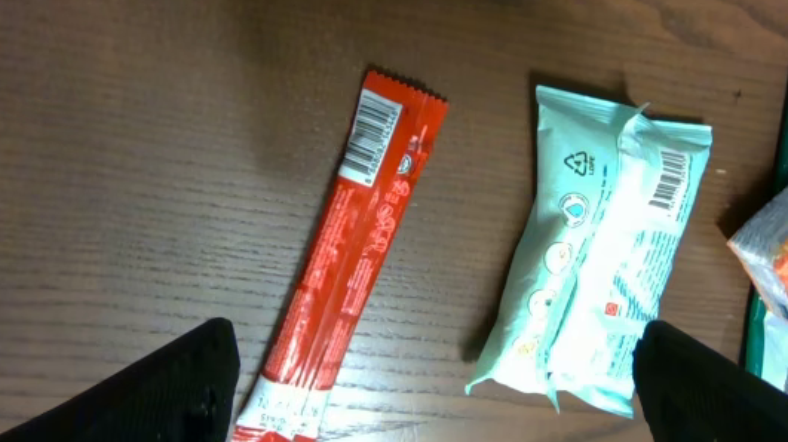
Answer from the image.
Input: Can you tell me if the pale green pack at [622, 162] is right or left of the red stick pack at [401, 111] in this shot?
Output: right
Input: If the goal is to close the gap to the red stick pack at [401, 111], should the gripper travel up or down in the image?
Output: up
